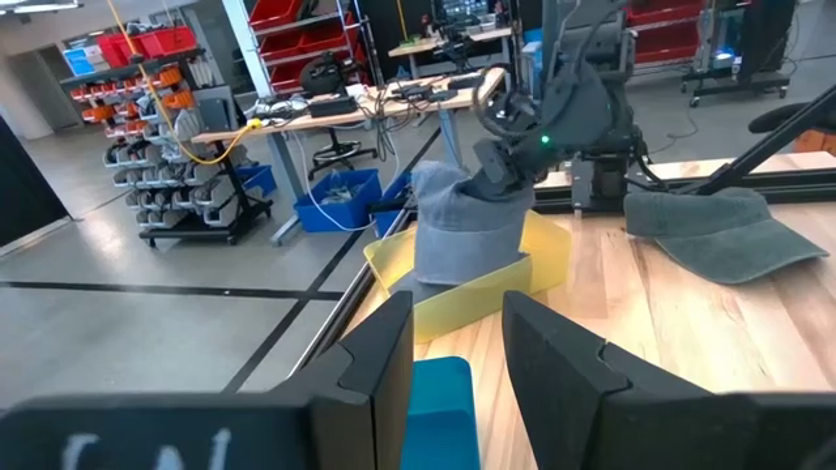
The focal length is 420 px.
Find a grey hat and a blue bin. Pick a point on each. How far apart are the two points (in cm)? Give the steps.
Grey hat: at (719, 233), depth ≈ 54.8 cm
Blue bin: at (349, 213), depth ≈ 284.3 cm
Gap across the image ≈ 88.8 cm
Depth gap = 284.3 - 54.8 = 229.5 cm
Distance = sqrt(gap across the image^2 + depth gap^2) = sqrt(88.8^2 + 229.5^2) = 246.1 cm
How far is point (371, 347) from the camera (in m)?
0.074
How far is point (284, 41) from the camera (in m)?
4.826
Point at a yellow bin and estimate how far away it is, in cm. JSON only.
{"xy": [457, 307], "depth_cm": 53.0}
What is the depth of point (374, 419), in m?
0.062
